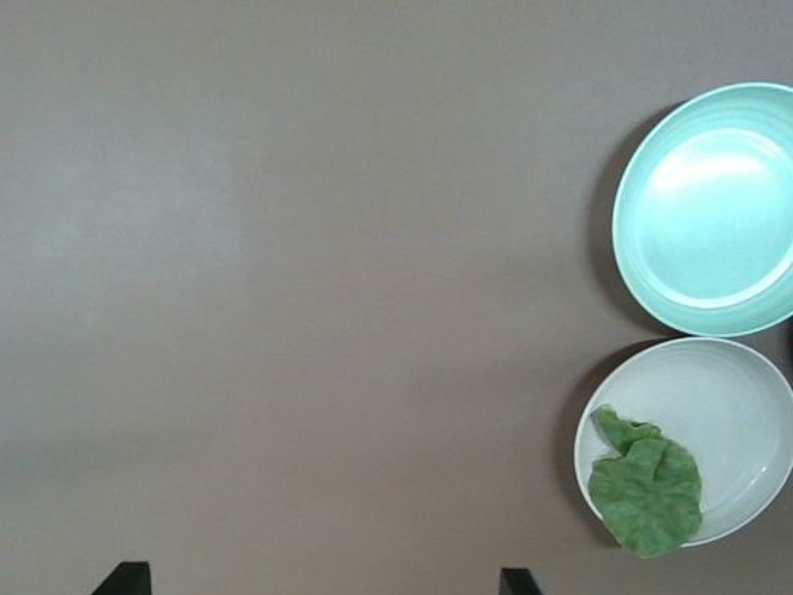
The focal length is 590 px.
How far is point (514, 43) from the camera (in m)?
0.47
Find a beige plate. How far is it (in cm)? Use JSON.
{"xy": [734, 406], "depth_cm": 53.0}
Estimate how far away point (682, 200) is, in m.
0.49
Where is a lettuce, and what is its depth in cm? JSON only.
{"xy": [644, 493], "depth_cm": 53.7}
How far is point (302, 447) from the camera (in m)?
0.55
